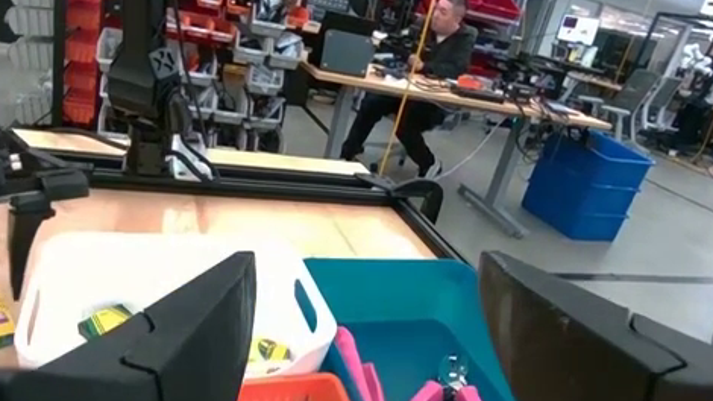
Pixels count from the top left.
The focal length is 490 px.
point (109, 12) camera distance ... 2064 mm.
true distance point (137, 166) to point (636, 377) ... 635 mm.
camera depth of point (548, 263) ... 2823 mm.
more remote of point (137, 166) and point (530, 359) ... Point (137, 166).
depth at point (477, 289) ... 490 mm.
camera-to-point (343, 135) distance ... 2786 mm.
